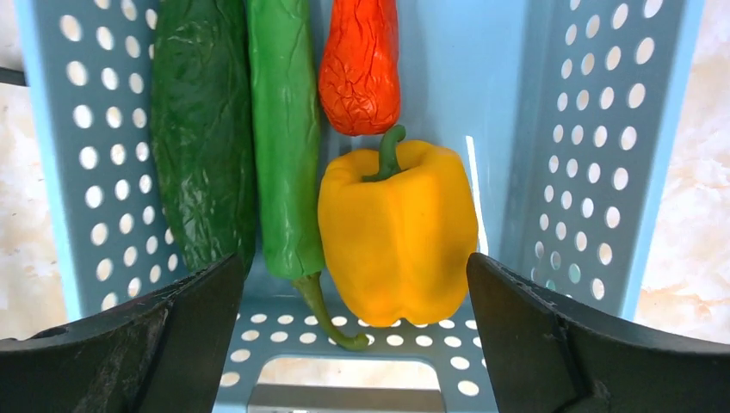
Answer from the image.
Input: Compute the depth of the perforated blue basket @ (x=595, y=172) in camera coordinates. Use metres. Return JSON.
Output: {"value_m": 0.152}
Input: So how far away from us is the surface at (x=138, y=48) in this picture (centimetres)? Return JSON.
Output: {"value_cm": 15.7}
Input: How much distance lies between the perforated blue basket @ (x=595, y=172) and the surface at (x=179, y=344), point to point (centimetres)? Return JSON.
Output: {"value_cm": 16.2}
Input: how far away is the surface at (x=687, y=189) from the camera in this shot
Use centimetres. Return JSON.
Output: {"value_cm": 21.0}
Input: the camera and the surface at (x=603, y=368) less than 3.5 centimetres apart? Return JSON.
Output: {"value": false}
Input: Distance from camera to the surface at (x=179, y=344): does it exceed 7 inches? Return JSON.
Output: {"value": false}
